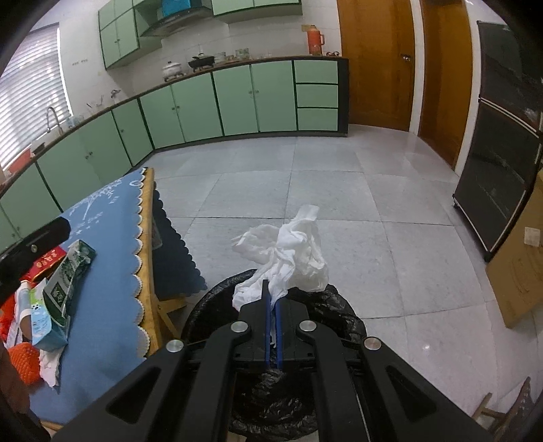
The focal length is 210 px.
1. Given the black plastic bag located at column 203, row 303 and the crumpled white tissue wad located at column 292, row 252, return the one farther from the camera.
The black plastic bag.
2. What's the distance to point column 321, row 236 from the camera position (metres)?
0.915m.
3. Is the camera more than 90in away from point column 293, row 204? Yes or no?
No.
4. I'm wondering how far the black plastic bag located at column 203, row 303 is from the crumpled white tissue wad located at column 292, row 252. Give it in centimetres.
34.5cm.
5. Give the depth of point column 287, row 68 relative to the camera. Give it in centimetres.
135.4cm.
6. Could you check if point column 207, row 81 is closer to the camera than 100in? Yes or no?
Yes.
